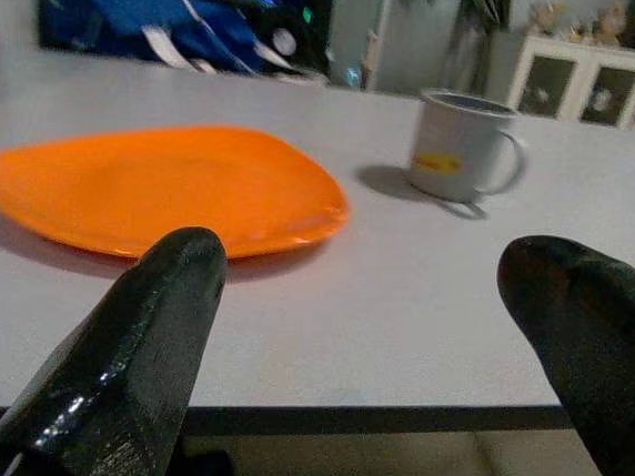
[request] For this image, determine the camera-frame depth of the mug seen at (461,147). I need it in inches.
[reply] 15 inches
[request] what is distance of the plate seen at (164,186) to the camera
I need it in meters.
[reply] 0.32 meters
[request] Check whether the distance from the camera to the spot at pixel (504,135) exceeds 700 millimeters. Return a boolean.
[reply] False
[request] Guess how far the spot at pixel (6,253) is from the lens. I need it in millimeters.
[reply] 230 millimeters
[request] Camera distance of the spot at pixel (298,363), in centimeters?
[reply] 19 centimeters
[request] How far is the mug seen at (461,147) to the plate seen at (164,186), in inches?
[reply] 9 inches
